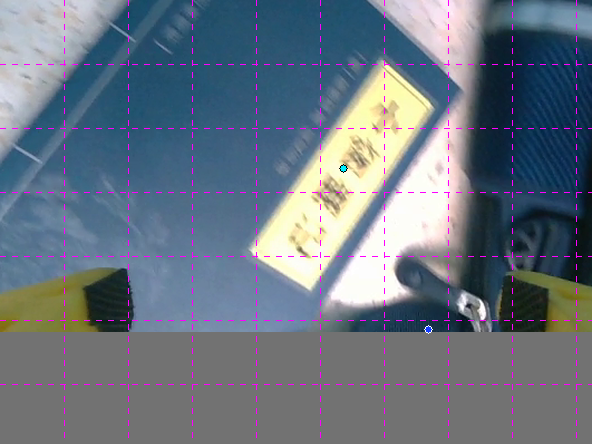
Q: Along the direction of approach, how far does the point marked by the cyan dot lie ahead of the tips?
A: 87mm
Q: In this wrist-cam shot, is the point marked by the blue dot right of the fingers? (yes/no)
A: yes
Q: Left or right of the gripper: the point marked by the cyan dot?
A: right
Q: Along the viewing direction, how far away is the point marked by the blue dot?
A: 205mm
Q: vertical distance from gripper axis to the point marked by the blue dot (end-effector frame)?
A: 101mm down
